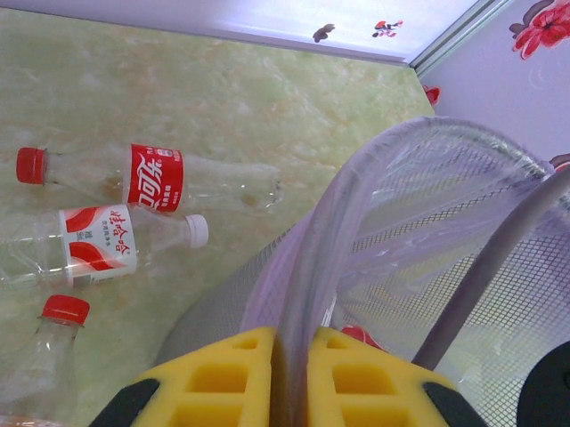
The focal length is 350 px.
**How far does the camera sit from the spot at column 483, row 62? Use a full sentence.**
The camera is separated from the spot at column 483, row 62 by 708 mm.

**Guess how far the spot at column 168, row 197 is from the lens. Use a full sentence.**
Measured from the camera, the spot at column 168, row 197 is 325 mm away.

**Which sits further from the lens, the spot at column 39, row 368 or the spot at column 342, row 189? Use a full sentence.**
Of the spot at column 342, row 189 and the spot at column 39, row 368, the more remote from the camera is the spot at column 39, row 368.

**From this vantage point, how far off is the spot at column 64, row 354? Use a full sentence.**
The camera sees the spot at column 64, row 354 at a depth of 282 mm.

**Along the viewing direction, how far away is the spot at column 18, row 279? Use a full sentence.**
The spot at column 18, row 279 is at a depth of 284 mm.

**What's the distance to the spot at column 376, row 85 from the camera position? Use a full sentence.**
In camera coordinates, the spot at column 376, row 85 has a depth of 663 mm.

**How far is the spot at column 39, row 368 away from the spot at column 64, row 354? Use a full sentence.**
The spot at column 39, row 368 and the spot at column 64, row 354 sit about 18 mm from each other.

